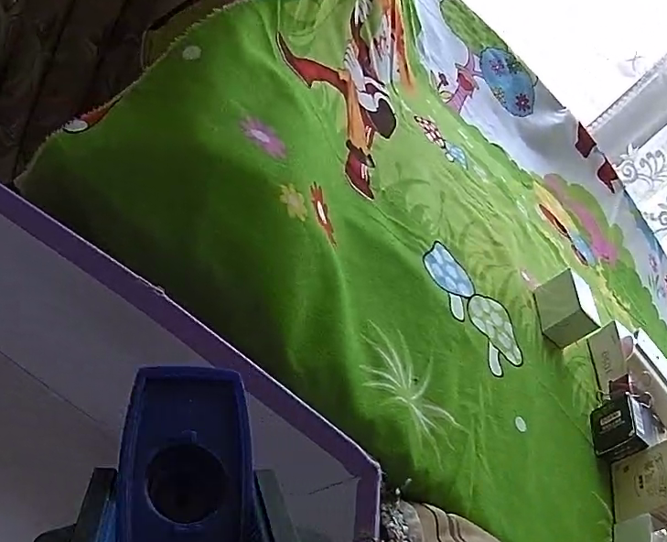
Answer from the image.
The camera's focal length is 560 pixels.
the surface at column 465, row 348 observed depth: 32.6 cm
bright green cloth pixel: column 283, row 272
3D distance between the surface at column 498, row 339 and the surface at column 332, row 495: 17.6 cm
